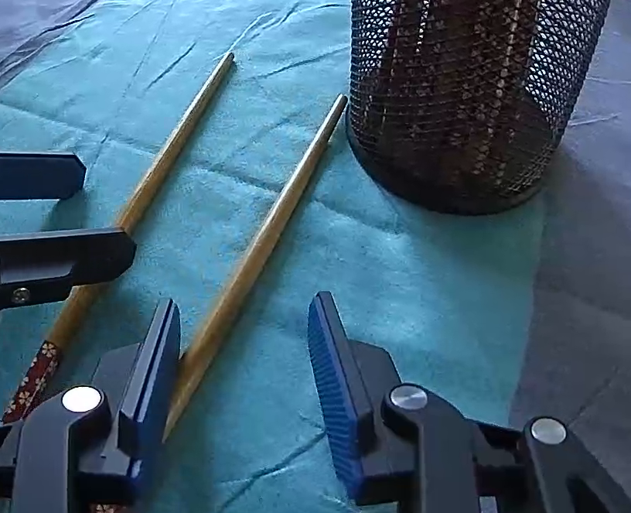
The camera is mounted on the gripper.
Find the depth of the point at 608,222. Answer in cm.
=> 14.7 cm.
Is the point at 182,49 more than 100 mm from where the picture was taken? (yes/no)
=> Yes.
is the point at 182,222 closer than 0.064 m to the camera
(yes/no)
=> No.
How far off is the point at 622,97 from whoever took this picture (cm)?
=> 18.1 cm.
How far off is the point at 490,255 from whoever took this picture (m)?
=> 0.143 m.
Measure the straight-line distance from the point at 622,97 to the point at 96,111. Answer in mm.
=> 242 mm.
